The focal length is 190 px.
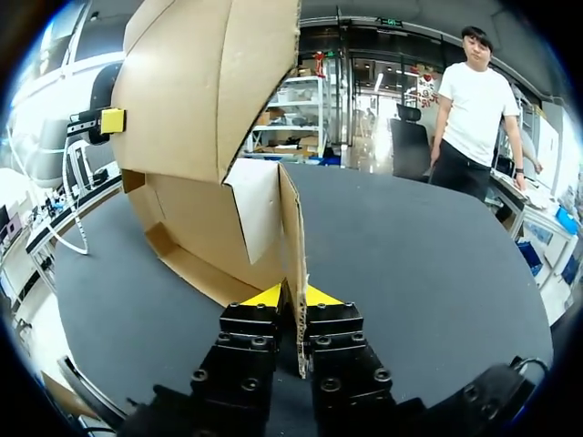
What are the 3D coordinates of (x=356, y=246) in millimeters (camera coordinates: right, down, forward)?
(84, 37, 245)

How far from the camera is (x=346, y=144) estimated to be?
2359 mm

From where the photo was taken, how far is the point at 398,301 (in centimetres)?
16.3

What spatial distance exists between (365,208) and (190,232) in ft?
0.938

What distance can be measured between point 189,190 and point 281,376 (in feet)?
0.579

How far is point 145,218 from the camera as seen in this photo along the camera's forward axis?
9.36 inches

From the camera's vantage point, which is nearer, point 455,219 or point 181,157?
point 181,157

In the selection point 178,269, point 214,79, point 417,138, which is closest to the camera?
point 214,79

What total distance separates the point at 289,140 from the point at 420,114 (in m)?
1.982

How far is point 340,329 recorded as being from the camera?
7.3cm

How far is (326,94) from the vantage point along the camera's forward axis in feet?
6.997

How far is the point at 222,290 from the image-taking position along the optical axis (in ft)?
0.616

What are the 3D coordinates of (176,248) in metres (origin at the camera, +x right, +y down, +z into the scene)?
(-0.175, 0.044, 0.247)

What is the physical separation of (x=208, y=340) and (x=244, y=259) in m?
0.086

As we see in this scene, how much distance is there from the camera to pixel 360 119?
3.979 m

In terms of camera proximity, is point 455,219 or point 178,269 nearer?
point 178,269

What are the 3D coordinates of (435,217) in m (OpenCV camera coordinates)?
(0.277, -0.003, 0.299)

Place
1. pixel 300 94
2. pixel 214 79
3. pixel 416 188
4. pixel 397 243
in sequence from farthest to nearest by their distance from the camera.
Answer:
pixel 300 94 → pixel 416 188 → pixel 397 243 → pixel 214 79

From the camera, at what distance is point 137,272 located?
0.198m

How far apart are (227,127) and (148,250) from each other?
28.6cm

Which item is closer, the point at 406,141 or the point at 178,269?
the point at 178,269

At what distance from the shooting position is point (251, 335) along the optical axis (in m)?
0.069

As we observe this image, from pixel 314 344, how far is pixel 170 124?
4.87 inches
